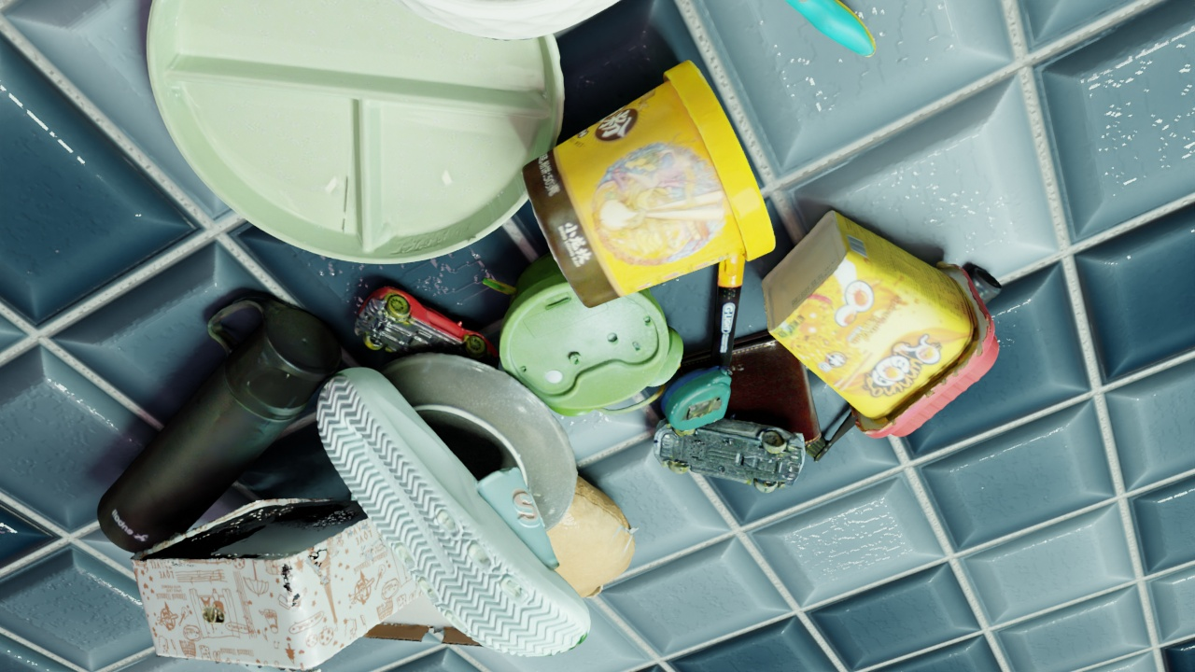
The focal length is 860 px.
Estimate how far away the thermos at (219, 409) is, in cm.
64.1
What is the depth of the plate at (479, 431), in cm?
63.0
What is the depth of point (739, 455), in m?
0.67
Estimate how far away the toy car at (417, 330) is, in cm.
61.4
